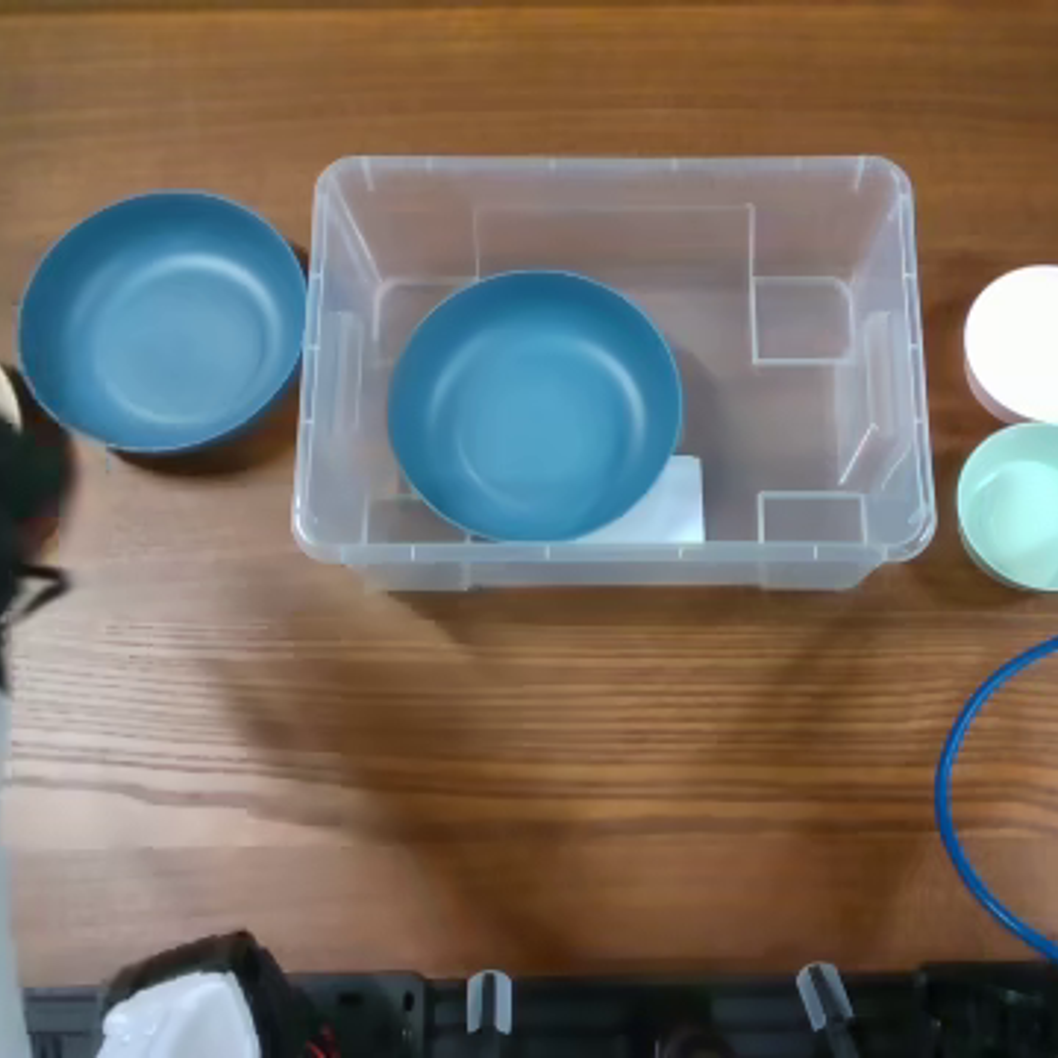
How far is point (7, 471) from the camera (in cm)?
63.1
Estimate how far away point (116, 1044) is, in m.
0.617
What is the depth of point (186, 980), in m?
0.669
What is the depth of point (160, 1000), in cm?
65.3
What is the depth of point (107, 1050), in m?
0.613
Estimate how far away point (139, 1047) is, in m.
0.603
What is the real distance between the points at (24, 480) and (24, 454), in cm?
1.3
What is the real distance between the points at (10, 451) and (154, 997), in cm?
27.4
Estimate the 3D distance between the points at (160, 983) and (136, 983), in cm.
1.7
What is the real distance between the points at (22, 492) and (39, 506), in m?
0.011
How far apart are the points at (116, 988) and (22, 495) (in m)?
0.252
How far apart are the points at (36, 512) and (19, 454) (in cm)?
2.9
